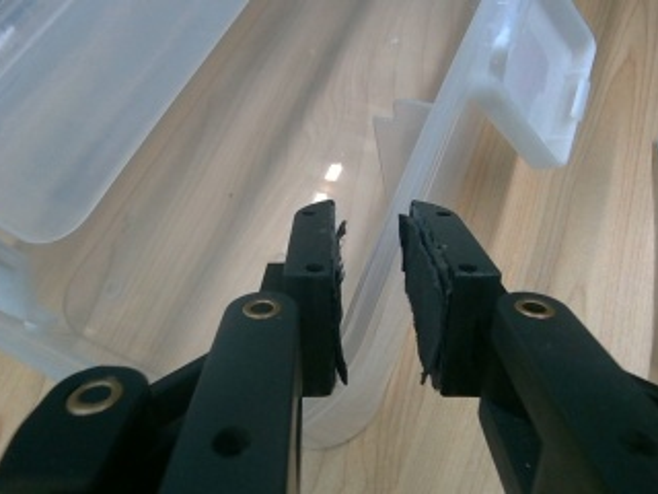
I'd like the distance from the camera to the tray at (60, 106). Round it. Reply in plain English. Maybe 30 centimeters.
closest to cam between the surface at (295, 307) and the surface at (276, 120)? Reply in plain English. The surface at (295, 307) is in front.
Camera-to-surface at (484, 217) range? Round it. Reply in plain English. That's 21 centimeters.
